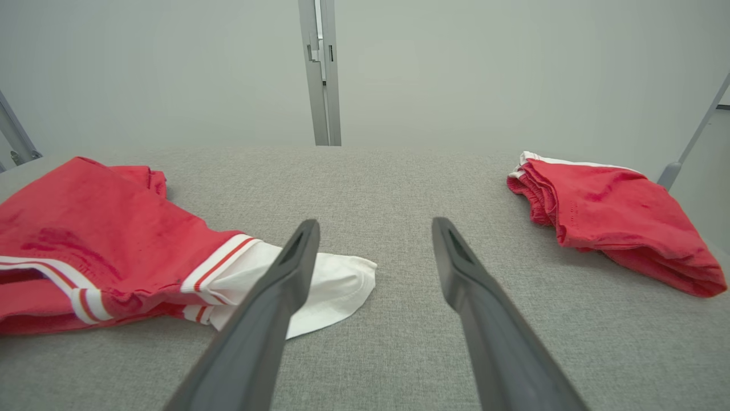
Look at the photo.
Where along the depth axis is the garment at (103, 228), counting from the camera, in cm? Roughly 22.2 cm
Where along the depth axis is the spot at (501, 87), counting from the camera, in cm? Roughly 69.4 cm
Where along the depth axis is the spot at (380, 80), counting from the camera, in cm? Roughly 70.7 cm
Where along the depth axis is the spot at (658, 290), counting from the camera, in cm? Roughly 22.8 cm
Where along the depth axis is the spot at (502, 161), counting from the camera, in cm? Roughly 42.1 cm
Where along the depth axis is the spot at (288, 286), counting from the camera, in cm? Roughly 8.1 cm
